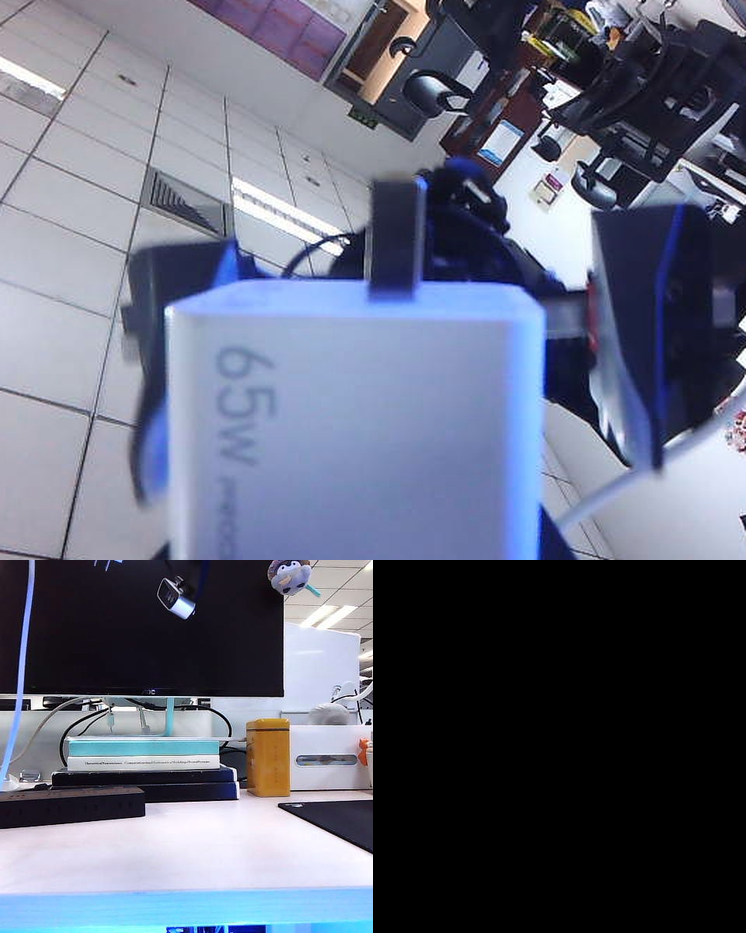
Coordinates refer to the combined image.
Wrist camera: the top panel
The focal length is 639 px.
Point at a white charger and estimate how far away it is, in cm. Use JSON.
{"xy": [354, 446], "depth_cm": 7.2}
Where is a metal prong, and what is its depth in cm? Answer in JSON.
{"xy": [396, 240], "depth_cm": 8.3}
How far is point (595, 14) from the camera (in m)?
4.67
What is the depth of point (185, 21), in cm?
590.3
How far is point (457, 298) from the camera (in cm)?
8.2
